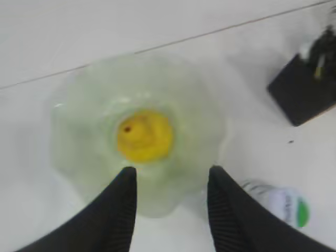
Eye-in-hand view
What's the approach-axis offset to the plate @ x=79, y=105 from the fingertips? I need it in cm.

22.1 cm

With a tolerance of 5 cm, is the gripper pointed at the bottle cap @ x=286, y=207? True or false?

false

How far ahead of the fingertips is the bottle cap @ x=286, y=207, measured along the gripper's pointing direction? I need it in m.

0.051 m

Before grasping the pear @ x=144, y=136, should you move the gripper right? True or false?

false

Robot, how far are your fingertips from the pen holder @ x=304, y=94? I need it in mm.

282 mm

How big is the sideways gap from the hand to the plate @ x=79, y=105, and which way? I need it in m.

left 0.120 m

